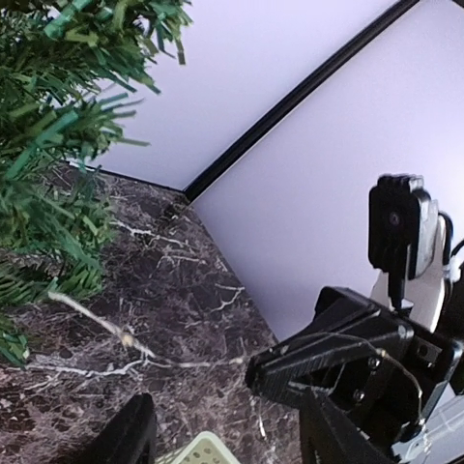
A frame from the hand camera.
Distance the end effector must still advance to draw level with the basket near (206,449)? The basket near (206,449): 4.2 in.
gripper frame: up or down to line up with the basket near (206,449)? Move down.
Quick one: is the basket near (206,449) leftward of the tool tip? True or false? True
